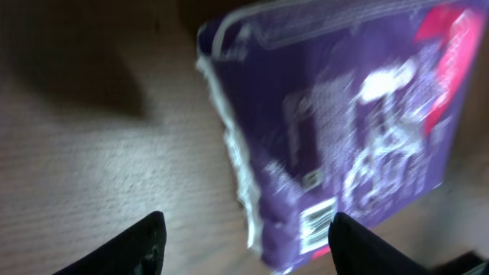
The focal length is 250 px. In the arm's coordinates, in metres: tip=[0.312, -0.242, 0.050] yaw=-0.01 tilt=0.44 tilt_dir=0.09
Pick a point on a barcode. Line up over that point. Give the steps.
Barcode: pixel (318, 215)
Going straight down, the gripper lands at: (202, 159)
Error right in the picture: about 0.039 m
Error up in the picture: about -0.010 m
Picture right, in the arm's axes = (cos(yaw), sin(yaw)) = (cos(-0.01), sin(-0.01)) = (1.000, -0.010)
Picture up, in the arm's axes = (-sin(yaw), cos(yaw)) = (0.010, 1.000)
Move = error right * picture right + error up * picture up = 0.039 * (1.000, -0.010) + (-0.010) * (0.010, 1.000) = (0.039, -0.010) m
Goal = tip + move = (0.312, -0.242) + (0.039, -0.010) = (0.351, -0.252) m
Distance to move = sqrt(0.039^2 + (-0.010)^2) = 0.040 m
Lined up before the move (within 0.02 m)? 0.040 >= 0.02, so no
